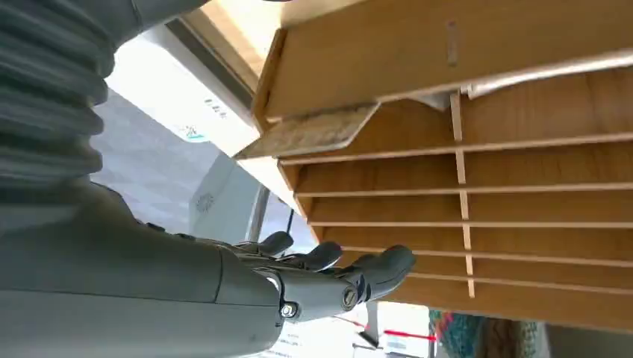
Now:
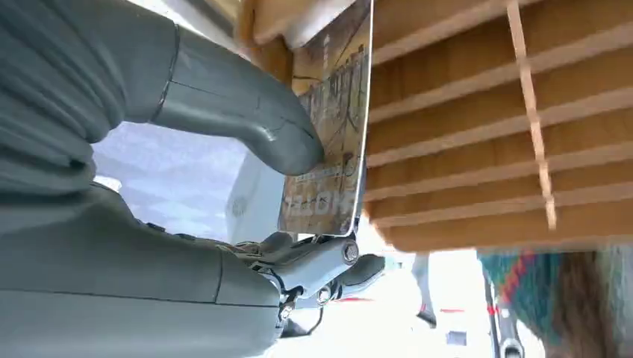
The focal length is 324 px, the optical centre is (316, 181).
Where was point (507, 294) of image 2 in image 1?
[440, 329]
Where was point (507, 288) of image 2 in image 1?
[442, 324]
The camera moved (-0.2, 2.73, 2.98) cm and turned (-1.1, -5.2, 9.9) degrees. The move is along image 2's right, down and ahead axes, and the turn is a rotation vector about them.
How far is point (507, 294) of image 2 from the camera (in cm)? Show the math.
Match in image 1: (440, 329)
Lens distortion: small
With the camera's turn undone = (440, 329) rotated by (1.1, 5.2, -9.9) degrees = (498, 301)
Shift in x = 498 - 507 = -9 px, too small to triangulate
Estimated depth ≈ 68.9 cm
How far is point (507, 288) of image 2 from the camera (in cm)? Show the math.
Match in image 1: (442, 324)
Lens distortion: small
With the camera's turn undone = (442, 324) rotated by (1.1, 5.2, -9.9) degrees = (499, 296)
Shift in x = 499 - 507 = -8 px, too small to triangulate
Estimated depth ≈ 68.9 cm
